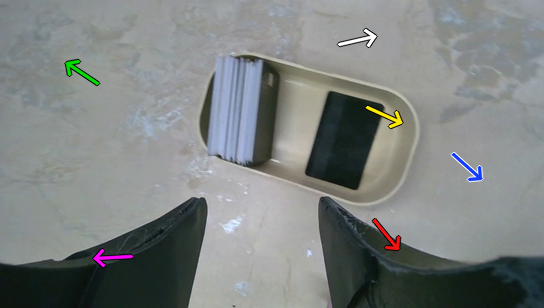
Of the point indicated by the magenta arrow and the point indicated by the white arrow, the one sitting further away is the point indicated by the white arrow.
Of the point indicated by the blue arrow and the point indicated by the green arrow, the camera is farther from the point indicated by the green arrow.
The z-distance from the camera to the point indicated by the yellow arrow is 26.1 centimetres.
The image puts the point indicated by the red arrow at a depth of 8.0 centimetres.
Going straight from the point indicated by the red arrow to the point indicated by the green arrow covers 40.1 centimetres.
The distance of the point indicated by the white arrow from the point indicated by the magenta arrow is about 28.0 centimetres.
